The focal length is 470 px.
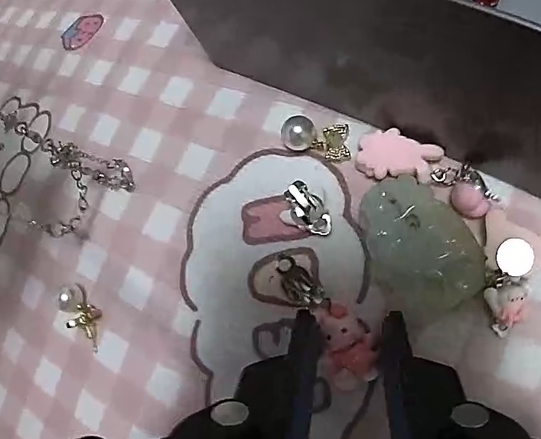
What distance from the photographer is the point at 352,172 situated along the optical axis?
144 millimetres

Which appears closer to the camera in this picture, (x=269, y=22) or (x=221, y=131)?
(x=269, y=22)

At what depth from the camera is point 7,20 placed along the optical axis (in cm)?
24.8

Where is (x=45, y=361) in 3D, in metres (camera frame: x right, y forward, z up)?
(-0.087, 0.160, -0.053)

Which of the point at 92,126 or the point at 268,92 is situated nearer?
the point at 268,92

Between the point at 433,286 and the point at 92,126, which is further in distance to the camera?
the point at 92,126

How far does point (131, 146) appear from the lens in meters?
0.175

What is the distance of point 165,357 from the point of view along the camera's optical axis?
145 mm

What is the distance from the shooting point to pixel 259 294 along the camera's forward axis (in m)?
0.141

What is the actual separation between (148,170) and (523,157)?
125 mm

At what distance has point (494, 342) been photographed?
4.53 inches

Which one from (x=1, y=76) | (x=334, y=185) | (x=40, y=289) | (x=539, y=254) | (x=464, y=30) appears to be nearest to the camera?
(x=464, y=30)

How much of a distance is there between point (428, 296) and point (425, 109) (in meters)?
0.051

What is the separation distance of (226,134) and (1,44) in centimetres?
18.6

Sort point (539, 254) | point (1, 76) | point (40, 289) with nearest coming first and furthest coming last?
1. point (539, 254)
2. point (40, 289)
3. point (1, 76)

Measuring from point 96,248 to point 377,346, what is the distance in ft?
0.344

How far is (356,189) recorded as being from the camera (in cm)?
14.2

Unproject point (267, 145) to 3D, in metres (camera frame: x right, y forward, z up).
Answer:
(-0.001, 0.156, 0.024)

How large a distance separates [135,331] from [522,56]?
0.451ft

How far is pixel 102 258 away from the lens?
0.539ft

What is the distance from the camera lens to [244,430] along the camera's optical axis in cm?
7.7

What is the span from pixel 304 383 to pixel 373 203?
0.207ft

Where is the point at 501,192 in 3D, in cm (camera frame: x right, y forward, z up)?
(6.7, 12.6, 0.8)
